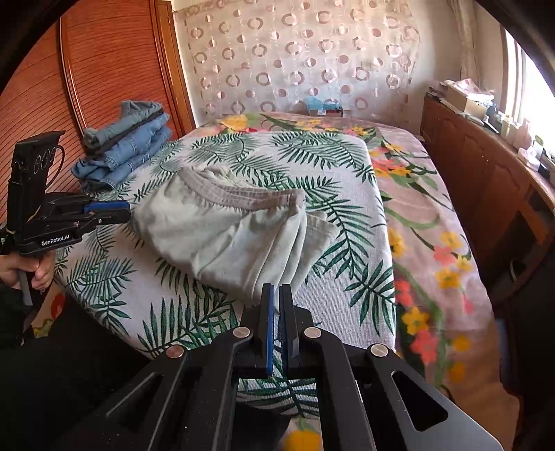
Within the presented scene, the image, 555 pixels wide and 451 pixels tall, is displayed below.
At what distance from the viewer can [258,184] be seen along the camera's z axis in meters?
0.298

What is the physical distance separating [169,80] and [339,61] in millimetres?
1424

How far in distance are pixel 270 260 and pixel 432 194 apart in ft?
2.610

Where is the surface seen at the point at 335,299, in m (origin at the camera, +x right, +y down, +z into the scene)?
(0.050, 0.052, 0.168)

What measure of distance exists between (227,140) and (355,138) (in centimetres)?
28.5

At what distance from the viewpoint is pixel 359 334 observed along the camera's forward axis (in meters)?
0.143

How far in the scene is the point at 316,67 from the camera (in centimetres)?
146.9

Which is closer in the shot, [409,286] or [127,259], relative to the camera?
[127,259]

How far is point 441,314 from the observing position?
0.361 meters

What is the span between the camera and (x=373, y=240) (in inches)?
8.13

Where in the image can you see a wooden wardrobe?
(87, 62)

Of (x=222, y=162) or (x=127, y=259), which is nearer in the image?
(x=127, y=259)

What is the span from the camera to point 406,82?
1.273 m

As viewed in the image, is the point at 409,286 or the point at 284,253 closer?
the point at 284,253

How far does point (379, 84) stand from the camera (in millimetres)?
1389

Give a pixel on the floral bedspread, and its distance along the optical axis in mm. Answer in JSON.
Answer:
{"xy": [434, 226], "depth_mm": 550}

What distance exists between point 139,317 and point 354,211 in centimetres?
26.0

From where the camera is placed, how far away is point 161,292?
0.186 m

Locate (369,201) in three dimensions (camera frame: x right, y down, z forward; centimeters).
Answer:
(11.7, -4.5, 25.0)
